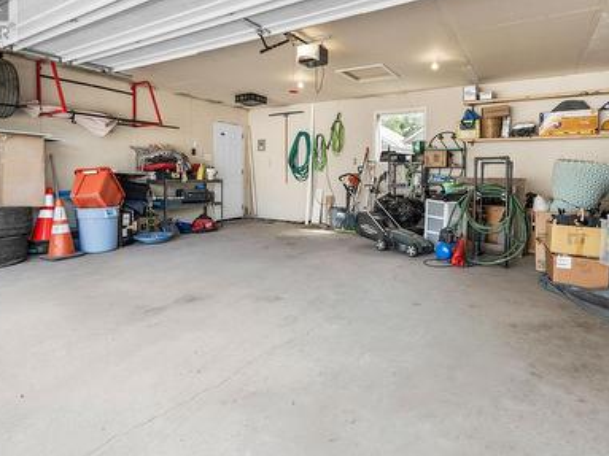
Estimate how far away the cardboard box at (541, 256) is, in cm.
403.5
